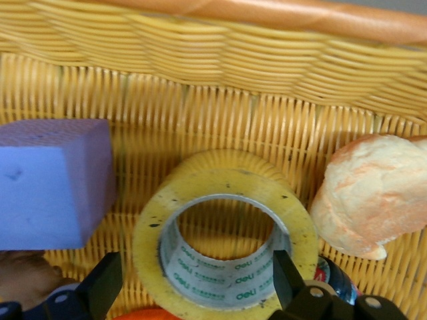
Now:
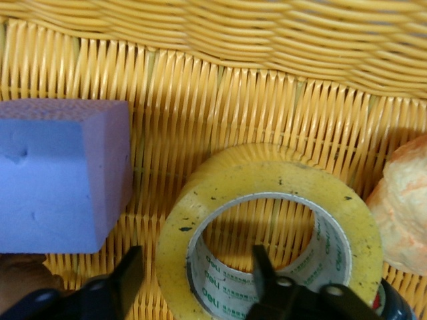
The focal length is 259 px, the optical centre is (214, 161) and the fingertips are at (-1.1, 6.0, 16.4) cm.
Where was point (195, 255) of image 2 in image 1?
[167, 246]
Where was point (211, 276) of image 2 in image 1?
[185, 263]
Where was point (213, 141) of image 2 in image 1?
[182, 148]
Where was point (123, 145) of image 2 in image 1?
[103, 157]
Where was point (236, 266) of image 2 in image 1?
[210, 254]
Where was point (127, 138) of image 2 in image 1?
[107, 150]
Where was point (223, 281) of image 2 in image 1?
[195, 267]
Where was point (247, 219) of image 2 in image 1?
[216, 212]
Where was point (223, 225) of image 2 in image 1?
[196, 220]
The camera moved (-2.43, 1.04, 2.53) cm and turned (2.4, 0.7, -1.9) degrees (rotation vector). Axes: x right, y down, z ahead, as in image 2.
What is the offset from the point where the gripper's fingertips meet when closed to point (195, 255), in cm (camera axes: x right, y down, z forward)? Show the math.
Same point in image 1: (167, 246)
Lens distortion: small
Without the rotation = (167, 246) rotated by (-2.4, -0.7, 1.9) degrees = (160, 257)
Disparity in x = 160 - 195 = -35 px
Pixels from centre = 160 - 214 = -54 px
Depth = (focal length * move right - pixels from centre * move ahead) / disparity = (259 * (-2.43) - (-54) * 2.53) / (-35) = (-629.37 - (-136.62)) / (-35) = -492.75 / (-35) = 14.1 cm
Right of the camera = (x - centre x) * depth / focal length = (195 - 214) * 14.1 / 259 = -1.0 cm
Down from the camera = (y - centre y) * depth / focal length = (255 - 161) * 14.1 / 259 = 5.1 cm
Offset = (right, down, depth) - fingertips = (-1.0, 5.1, 14.1) - (-1.1, 6.0, 16.4) = (0.1, -0.9, -2.3) cm
Would closing now pinch that exact spot? maybe
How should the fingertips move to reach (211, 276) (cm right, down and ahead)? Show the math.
Same point in image 1: (185, 263)
Lens distortion: small
Without the rotation = (185, 263) rotated by (-2.4, -0.7, 1.9) degrees = (178, 275)
Disparity in x = 178 - 211 = -33 px
Pixels from centre = 178 - 214 = -36 px
Depth = (focal length * move right - pixels from centre * move ahead) / disparity = (259 * (-2.43) - (-36) * 2.53) / (-33) = (-629.37 - (-91.08)) / (-33) = -538.29 / (-33) = 16.3 cm
Right of the camera = (x - centre x) * depth / focal length = (211 - 214) * 16.3 / 259 = -0.2 cm
Down from the camera = (y - centre y) * depth / focal length = (276 - 161) * 16.3 / 259 = 7.2 cm
Offset = (right, down, depth) - fingertips = (-0.2, 7.2, 16.3) - (-1.1, 6.0, 16.4) = (0.9, 1.2, -0.1) cm
Would closing now pinch that exact spot? maybe
